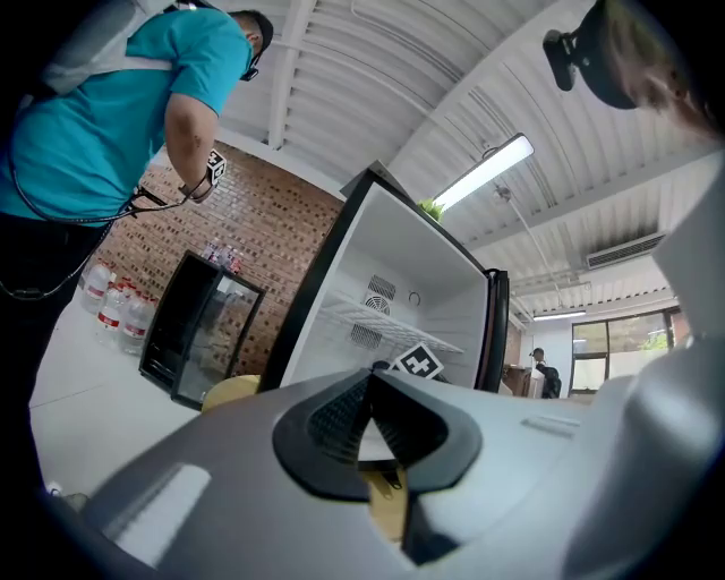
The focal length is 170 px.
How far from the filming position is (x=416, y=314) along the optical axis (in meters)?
0.54

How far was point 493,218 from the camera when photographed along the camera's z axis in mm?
1925

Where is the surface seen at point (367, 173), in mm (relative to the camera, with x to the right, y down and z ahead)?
(2, -202, 272)

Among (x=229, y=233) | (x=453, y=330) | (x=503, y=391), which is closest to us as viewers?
(x=503, y=391)

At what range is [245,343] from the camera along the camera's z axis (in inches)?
52.79

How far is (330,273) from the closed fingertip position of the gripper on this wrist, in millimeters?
137

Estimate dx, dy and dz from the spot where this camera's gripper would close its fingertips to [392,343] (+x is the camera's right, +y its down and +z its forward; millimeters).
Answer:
(68, 113, 374)

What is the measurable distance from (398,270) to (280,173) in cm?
221.0

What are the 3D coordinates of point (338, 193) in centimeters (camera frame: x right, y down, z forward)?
(-37.3, -123.4, 206.2)

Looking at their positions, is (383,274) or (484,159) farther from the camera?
(484,159)

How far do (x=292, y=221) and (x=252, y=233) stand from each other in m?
0.46

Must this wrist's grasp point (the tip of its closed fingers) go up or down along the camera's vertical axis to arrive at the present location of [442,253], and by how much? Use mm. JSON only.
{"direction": "up", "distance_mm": 132}

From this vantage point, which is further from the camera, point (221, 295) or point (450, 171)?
point (450, 171)

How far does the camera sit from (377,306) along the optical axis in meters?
0.46

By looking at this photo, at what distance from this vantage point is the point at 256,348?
4.520 feet

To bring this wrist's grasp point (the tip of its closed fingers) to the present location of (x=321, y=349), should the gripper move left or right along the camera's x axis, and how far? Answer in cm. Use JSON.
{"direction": "left", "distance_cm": 11.7}

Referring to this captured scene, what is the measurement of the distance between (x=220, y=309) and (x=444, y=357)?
5.536 ft

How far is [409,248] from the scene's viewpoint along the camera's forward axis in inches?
15.71

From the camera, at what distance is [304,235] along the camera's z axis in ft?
5.87

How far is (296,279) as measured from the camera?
65.83 inches

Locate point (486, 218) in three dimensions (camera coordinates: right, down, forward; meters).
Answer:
(1.639, -0.949, 1.973)

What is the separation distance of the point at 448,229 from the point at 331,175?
1.89 m

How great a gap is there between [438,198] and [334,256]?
1.82 metres

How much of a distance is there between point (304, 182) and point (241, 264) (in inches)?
49.36

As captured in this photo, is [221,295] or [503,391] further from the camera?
[221,295]

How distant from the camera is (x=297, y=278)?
5.504 ft

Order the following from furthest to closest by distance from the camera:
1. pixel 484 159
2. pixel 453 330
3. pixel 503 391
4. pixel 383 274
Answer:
1. pixel 484 159
2. pixel 383 274
3. pixel 453 330
4. pixel 503 391
